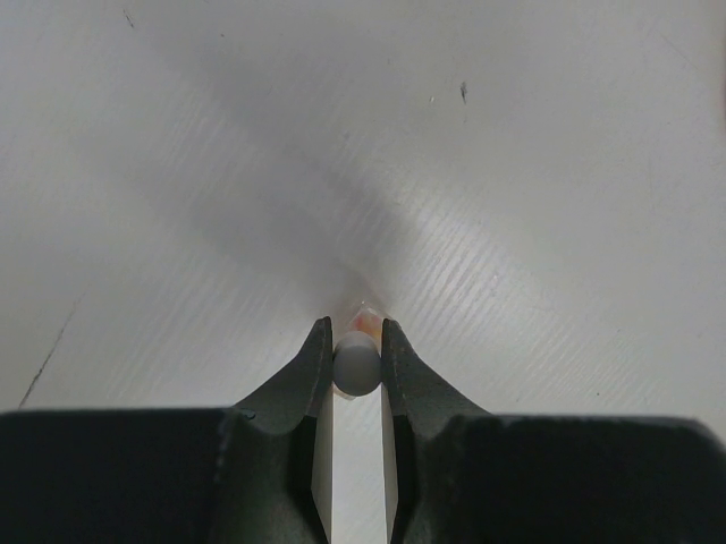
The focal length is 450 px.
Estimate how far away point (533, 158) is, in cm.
18.8
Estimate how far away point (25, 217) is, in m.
0.182
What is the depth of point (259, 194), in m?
0.185
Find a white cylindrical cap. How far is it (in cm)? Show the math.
Position in the image: (356, 359)
Opposite edges: (357, 331), (357, 396)
Size in pixels = 396 - 331 = 65 px
Actual size ≈ 1.8 cm
Distance from the camera = focal length * actual size / size in pixels = 450 * 1.8 / 65 = 12.5 cm
